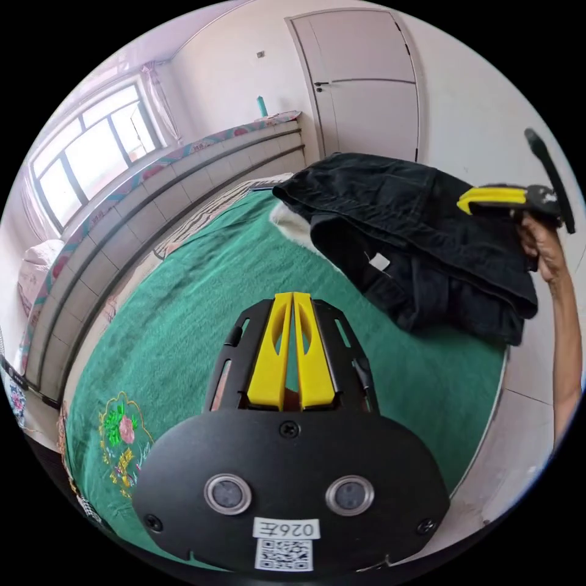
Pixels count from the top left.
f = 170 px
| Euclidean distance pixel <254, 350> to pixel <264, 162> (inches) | 67 |
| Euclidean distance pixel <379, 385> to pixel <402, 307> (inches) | 4 |
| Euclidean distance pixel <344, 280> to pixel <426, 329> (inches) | 5 |
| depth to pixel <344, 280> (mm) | 244 |
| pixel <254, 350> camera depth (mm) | 79 |
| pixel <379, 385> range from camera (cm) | 16 |
